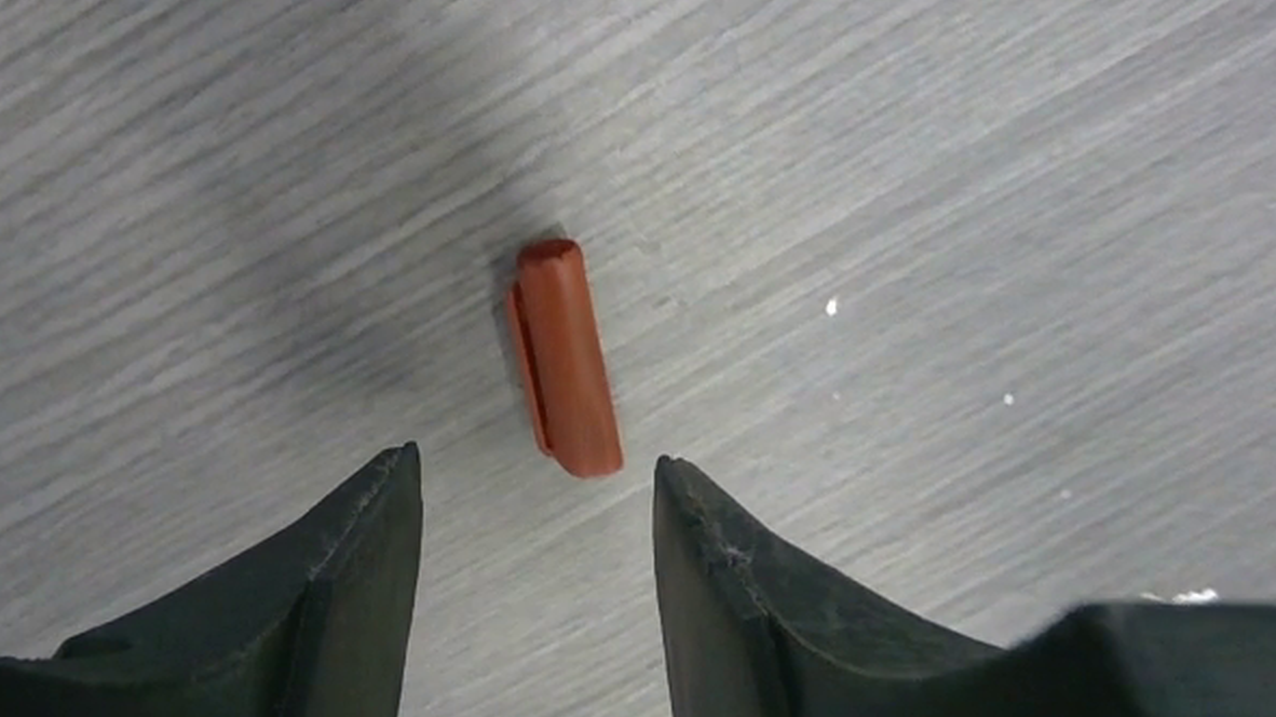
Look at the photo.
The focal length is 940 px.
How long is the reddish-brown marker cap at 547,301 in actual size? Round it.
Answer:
4 cm
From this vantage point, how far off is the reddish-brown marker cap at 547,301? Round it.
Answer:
15 cm
